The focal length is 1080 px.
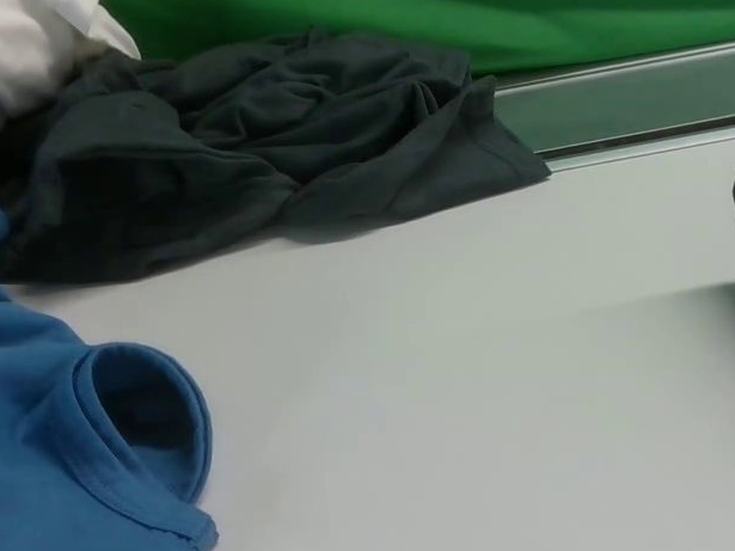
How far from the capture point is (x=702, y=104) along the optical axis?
22.53 inches

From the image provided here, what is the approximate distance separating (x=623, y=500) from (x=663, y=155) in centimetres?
24.7

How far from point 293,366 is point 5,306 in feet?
0.368

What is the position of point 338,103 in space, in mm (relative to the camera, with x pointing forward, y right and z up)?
(529, -14, 83)

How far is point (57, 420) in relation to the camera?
36.2 cm

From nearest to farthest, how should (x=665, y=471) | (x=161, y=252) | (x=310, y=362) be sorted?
1. (x=665, y=471)
2. (x=310, y=362)
3. (x=161, y=252)

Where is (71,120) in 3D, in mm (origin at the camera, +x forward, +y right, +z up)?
(489, -129, 68)

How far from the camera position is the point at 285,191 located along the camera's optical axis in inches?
20.27

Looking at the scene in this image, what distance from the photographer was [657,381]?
0.381 m

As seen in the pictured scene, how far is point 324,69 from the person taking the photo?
545mm

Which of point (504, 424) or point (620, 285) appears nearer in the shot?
point (504, 424)

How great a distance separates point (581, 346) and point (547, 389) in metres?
0.029

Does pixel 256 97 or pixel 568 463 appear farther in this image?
pixel 256 97

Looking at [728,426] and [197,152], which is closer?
[728,426]

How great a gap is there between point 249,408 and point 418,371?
65 mm

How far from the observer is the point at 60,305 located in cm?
49.5

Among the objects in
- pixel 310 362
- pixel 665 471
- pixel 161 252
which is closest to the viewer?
pixel 665 471

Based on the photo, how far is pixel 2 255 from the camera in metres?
0.502

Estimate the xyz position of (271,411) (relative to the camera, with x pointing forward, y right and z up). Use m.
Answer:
(0.404, -0.036, -0.051)

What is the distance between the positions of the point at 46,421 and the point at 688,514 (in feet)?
0.687

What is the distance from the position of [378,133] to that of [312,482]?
209 mm

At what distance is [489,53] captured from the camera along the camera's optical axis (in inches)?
24.80

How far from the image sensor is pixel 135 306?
0.486 meters
